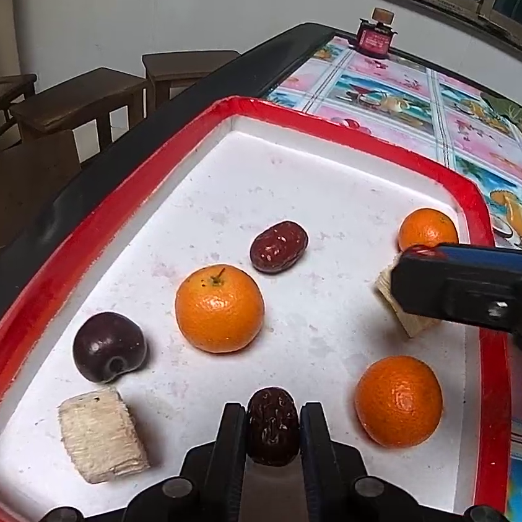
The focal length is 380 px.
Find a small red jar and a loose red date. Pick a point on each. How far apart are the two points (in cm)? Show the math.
Small red jar: at (378, 37), depth ≈ 48.4 cm
Loose red date: at (279, 246), depth ≈ 18.4 cm
Gap in the image plane ≈ 45.5 cm
Depth gap = 48.4 - 18.4 = 30.0 cm
Distance = sqrt(gap in the image plane^2 + depth gap^2) = sqrt(45.5^2 + 30.0^2) = 54.5 cm
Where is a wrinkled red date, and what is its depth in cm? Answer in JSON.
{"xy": [272, 431], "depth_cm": 11.1}
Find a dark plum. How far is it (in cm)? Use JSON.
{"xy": [109, 347], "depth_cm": 13.5}
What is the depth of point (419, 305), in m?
0.110
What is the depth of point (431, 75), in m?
0.526
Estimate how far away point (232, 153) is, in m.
0.258
